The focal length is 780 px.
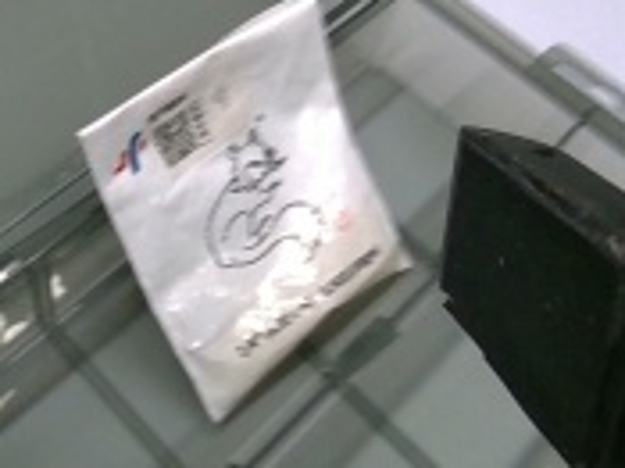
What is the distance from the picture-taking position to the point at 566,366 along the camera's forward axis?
9.0 centimetres

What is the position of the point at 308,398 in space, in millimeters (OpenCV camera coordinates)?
(-2, 43, 211)

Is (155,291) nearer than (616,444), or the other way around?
(616,444)

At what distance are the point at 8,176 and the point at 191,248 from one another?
0.065m

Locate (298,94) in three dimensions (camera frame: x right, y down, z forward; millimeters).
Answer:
(-4, -37, 209)

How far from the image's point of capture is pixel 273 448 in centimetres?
20.3

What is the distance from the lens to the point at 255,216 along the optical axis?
0.203m

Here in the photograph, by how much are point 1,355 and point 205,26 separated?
0.127 meters

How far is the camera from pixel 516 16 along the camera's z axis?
29.9cm

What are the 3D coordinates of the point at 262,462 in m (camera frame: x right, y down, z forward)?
(-0.013, 0.058, 0.201)

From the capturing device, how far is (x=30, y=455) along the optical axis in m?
0.186

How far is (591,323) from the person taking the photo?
0.279ft

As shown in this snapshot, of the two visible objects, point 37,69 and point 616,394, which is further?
point 37,69

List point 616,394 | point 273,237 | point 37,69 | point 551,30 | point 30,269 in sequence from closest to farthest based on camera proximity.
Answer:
point 616,394 → point 30,269 → point 273,237 → point 37,69 → point 551,30

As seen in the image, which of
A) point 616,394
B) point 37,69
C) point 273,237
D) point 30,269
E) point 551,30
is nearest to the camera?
point 616,394

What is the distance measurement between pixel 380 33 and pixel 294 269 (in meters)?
0.089

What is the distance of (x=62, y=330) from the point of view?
7.90 inches

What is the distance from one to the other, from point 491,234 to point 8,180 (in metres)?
0.156

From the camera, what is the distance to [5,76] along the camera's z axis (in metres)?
0.228

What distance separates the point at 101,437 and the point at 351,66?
142 mm

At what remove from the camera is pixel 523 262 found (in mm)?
96

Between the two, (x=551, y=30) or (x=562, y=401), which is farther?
(x=551, y=30)

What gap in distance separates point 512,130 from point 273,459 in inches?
4.93
